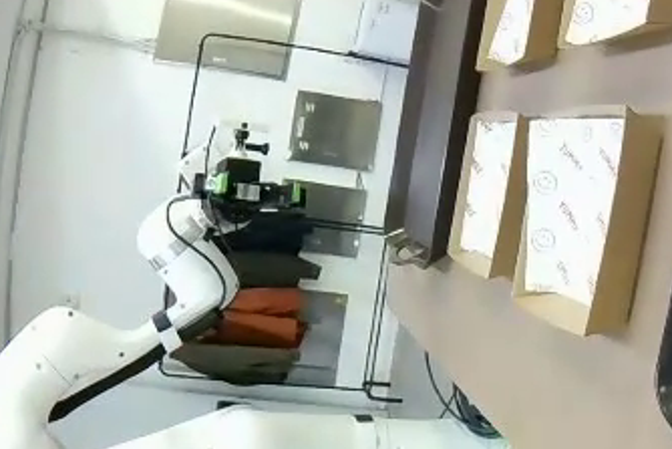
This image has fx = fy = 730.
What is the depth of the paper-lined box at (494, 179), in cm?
66.3
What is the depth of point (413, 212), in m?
1.011
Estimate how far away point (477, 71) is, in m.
0.789
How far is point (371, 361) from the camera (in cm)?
465.7
